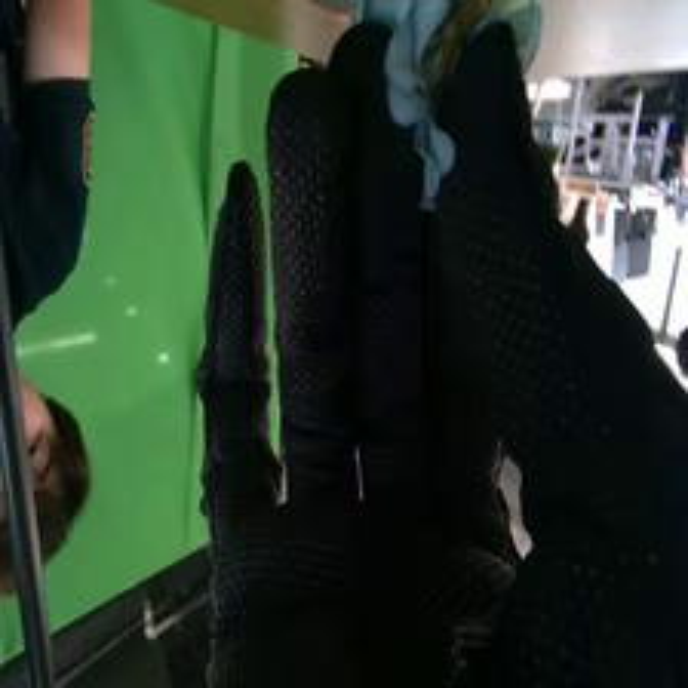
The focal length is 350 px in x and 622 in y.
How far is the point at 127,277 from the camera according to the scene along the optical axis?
112.2 cm

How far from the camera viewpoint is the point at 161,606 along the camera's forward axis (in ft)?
8.356

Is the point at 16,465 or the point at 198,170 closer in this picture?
the point at 16,465

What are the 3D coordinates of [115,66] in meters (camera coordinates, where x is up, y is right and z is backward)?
(0.447, -0.669, -0.990)

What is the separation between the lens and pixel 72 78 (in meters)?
0.560

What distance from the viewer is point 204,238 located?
126.6 centimetres

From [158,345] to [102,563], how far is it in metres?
0.493

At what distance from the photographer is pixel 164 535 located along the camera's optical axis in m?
1.391

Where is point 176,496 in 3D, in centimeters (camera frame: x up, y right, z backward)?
(-35.0, -68.8, -139.1)

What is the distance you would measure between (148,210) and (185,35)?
0.335 m

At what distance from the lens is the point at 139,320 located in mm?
1173

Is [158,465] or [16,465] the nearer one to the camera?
[16,465]

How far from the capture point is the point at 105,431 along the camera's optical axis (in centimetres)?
117.3

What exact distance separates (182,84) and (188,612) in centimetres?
237.5

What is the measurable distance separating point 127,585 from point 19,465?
48.68 inches

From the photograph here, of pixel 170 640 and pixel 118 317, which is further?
pixel 170 640

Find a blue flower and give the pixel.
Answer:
[413, 84]

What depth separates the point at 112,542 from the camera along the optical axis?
125.8cm
